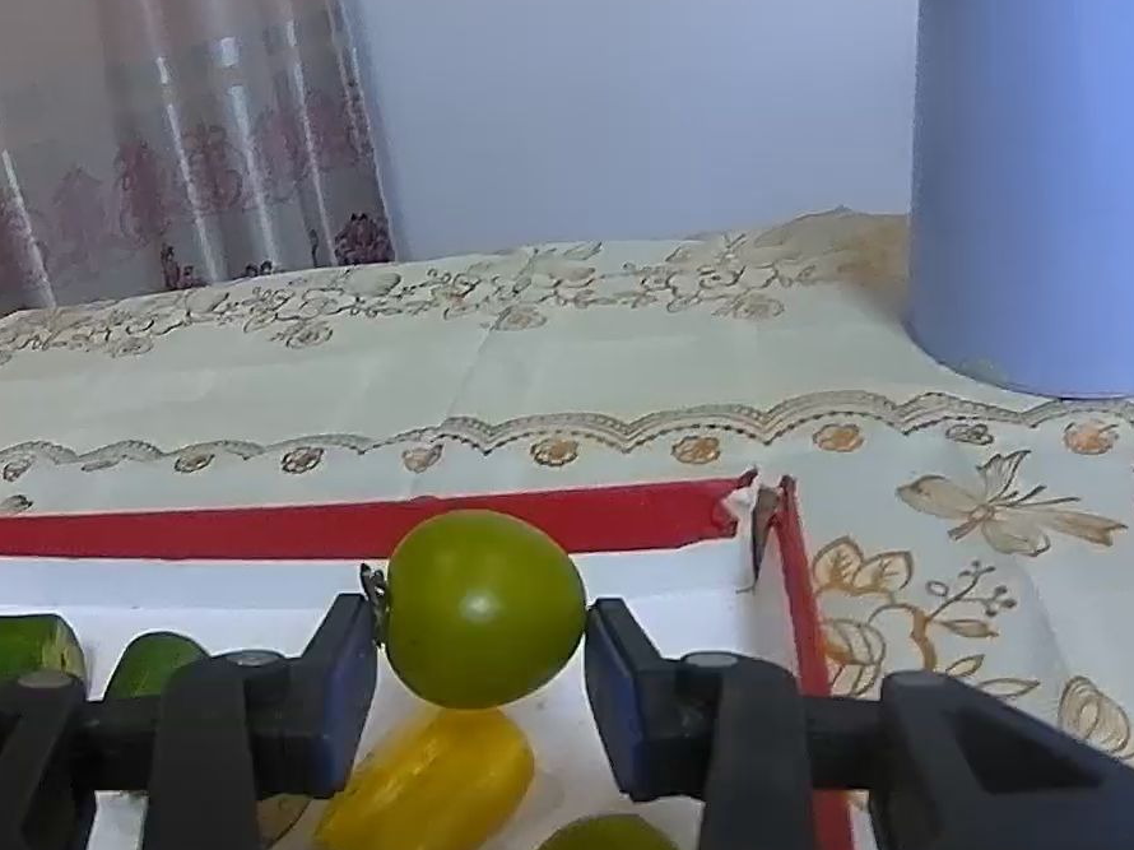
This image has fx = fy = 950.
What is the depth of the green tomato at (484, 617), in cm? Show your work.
Physical size ≈ 3.1 cm
Endpoints: (484, 510), (484, 707)
Apparent size = 707 - 510 = 197 px
Depth = focal length × physical size / apparent size = 950 × 3.1 / 197 = 14.9 cm
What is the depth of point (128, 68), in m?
1.102
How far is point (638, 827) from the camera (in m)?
0.160
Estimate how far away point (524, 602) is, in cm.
13.8
